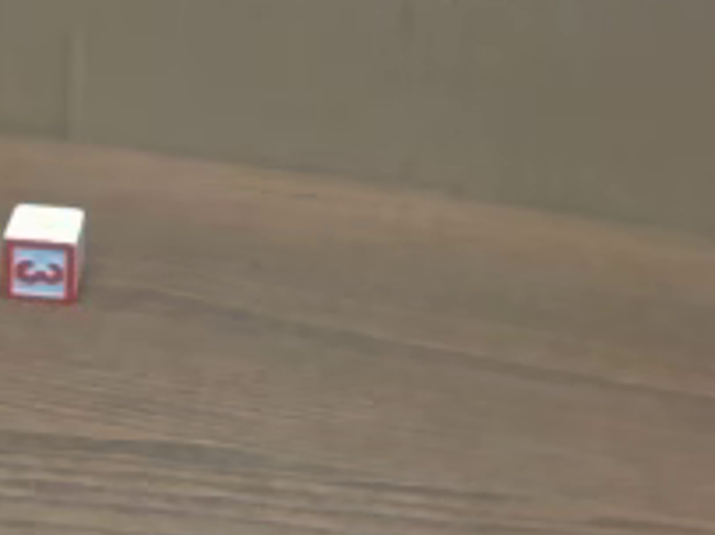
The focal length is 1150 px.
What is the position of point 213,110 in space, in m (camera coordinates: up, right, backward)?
(0.086, -0.080, -0.616)

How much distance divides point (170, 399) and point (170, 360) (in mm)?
27

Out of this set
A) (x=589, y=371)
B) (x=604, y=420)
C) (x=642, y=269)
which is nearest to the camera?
(x=604, y=420)

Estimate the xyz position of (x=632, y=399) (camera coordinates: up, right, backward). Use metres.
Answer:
(-0.053, 0.110, -0.478)

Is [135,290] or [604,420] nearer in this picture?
[604,420]

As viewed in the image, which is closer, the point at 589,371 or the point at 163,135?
the point at 589,371

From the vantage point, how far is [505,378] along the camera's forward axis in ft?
1.566

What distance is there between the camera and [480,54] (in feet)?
1.942

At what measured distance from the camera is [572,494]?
1.371ft

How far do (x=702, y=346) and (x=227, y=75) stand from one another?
0.274 m

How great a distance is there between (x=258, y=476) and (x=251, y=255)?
0.161 meters

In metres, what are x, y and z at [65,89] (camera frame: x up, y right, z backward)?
(0.099, -0.162, -0.617)

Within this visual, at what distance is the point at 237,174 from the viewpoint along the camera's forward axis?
61.6 cm

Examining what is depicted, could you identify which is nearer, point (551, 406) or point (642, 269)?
point (551, 406)

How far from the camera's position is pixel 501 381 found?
0.474 metres

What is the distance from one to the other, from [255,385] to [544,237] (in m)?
0.216

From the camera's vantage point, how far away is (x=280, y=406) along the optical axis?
17.13 inches

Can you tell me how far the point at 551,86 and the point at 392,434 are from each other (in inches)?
9.60

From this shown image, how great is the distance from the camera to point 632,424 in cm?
46.3

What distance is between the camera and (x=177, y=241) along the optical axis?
0.540 metres

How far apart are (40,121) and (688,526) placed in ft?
1.317

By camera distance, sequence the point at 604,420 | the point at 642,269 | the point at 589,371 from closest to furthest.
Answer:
the point at 604,420 < the point at 589,371 < the point at 642,269

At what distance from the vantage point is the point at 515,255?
57.8cm
